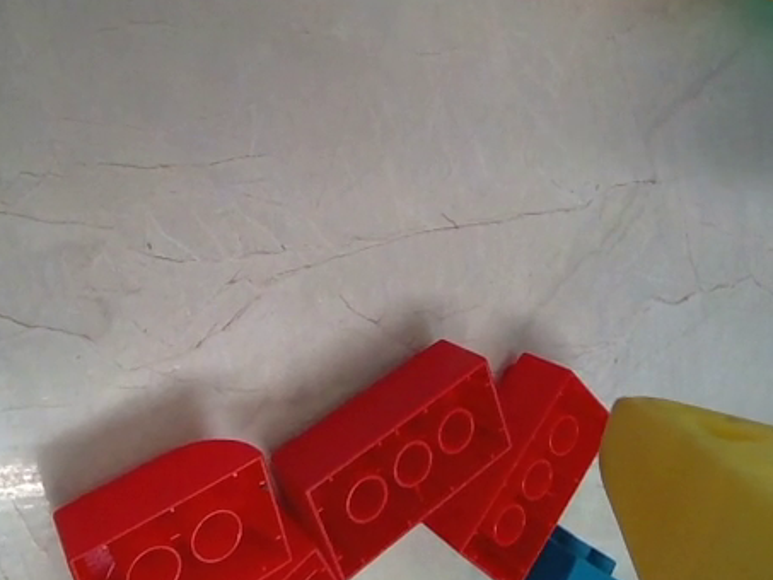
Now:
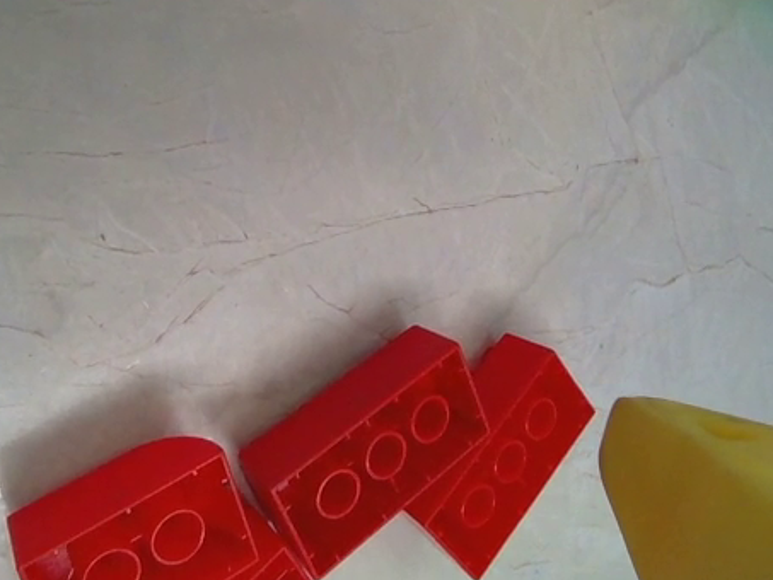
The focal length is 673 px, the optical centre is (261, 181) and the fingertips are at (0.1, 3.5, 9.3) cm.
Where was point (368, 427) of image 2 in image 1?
[397, 436]
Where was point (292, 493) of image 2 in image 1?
[324, 497]
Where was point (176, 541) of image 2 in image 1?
[214, 540]
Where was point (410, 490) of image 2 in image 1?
[434, 498]
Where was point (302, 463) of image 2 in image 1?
[334, 468]
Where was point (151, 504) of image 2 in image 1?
[192, 503]
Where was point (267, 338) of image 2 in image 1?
[299, 346]
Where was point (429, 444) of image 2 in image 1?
[453, 454]
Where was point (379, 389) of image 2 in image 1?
[409, 400]
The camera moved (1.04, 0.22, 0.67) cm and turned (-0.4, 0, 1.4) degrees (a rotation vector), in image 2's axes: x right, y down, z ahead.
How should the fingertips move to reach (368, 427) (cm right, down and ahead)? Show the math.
Match in image 1: (397, 436)
Lens distortion: small
Without the rotation = (397, 436) rotated by (0.4, 0, -1.4) degrees = (403, 427)
Disparity in x = 403 − 368 = 35 px
Pixels from centre = 403 − 261 = 142 px
Depth = (focal length × move right − pixels from centre × move ahead) ÷ disparity = (673 × 1.04 − 142 × 0.67) ÷ 35 = (699.92 − 95.14) ÷ 35 = 604.78 ÷ 35 = 17.3 cm
Right of the camera = (x − centre x) × depth ÷ focal length = (368 − 261) × 17.3 ÷ 673 = 2.8 cm
Down from the camera = (y − centre y) × depth ÷ focal length = (427 − 181) × 17.3 ÷ 673 = 6.3 cm
Offset = (right, down, depth) − fingertips = (2.8, 6.3, 17.3) − (0.1, 3.5, 9.3) = (2.7, 2.8, 8.0) cm
Between the fingers? no
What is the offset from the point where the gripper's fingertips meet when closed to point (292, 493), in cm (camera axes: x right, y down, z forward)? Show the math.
Match in image 1: (324, 497)
Lens distortion: small
Without the rotation = (324, 497) rotated by (0.4, 0, -1.4) degrees = (331, 490)
Disparity in x = 331 − 292 = 39 px
Pixels from centre = 331 − 261 = 70 px
Depth = (focal length × move right − pixels from centre × move ahead) ÷ disparity = (673 × 1.04 − 70 × 0.67) ÷ 39 = (699.92 − 46.9) ÷ 39 = 653.02 ÷ 39 = 16.7 cm
Right of the camera = (x − centre x) × depth ÷ focal length = (292 − 261) × 16.7 ÷ 673 = 0.8 cm
Down from the camera = (y − centre y) × depth ÷ focal length = (493 − 181) × 16.7 ÷ 673 = 7.7 cm
Offset = (right, down, depth) − fingertips = (0.8, 7.7, 16.7) − (0.1, 3.5, 9.3) = (0.7, 4.2, 7.4) cm
Between the fingers? no
